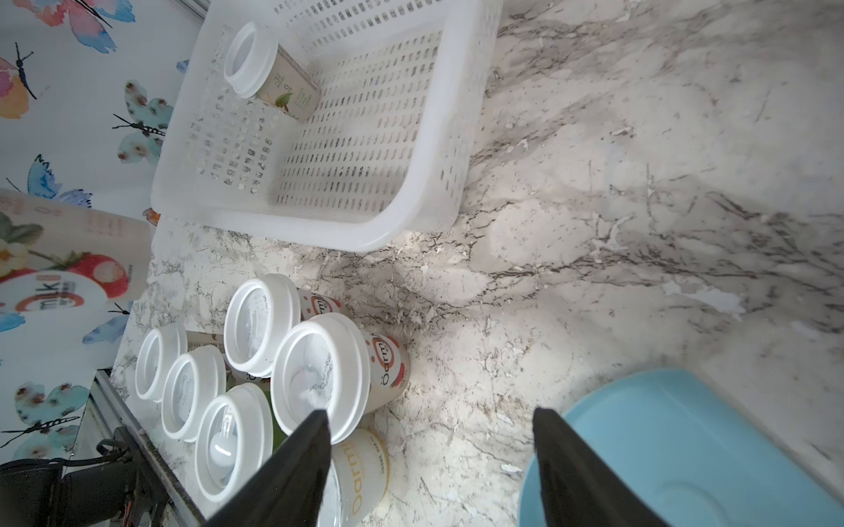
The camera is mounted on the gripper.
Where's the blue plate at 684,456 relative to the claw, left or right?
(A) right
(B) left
A
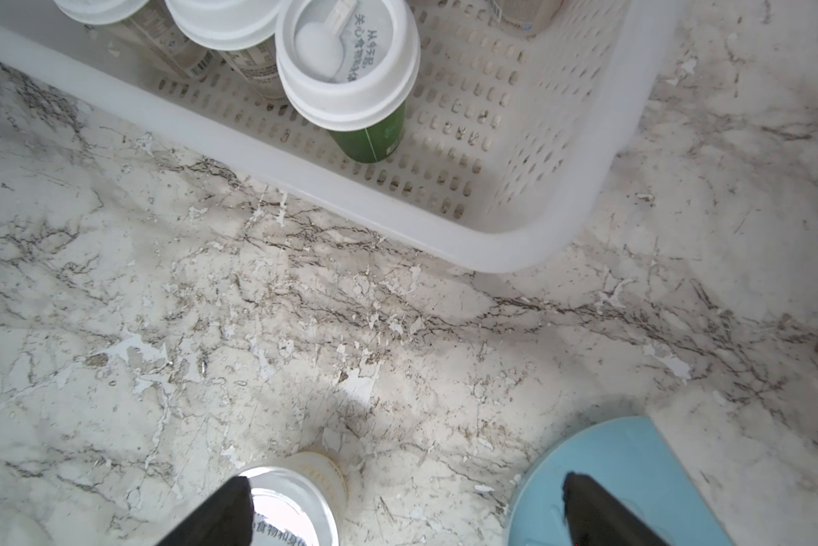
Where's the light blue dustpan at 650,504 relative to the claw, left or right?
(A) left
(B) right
B
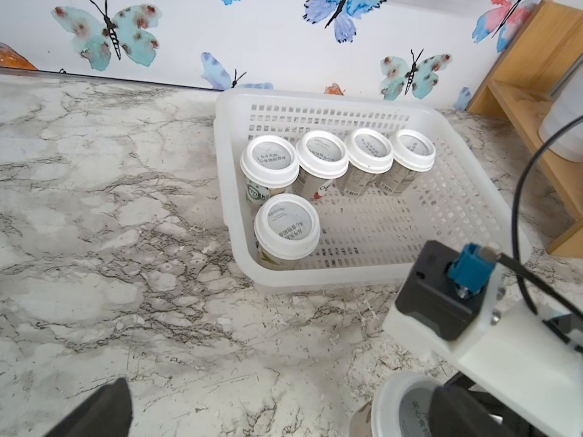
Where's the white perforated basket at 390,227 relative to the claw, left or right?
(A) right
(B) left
A
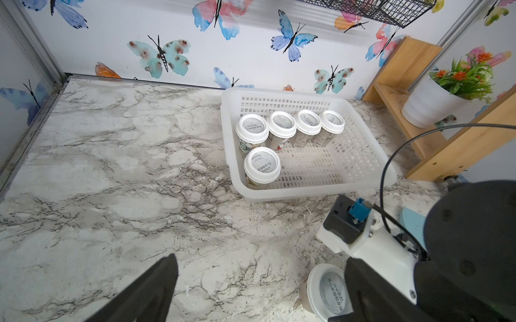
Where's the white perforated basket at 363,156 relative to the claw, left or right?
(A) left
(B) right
B
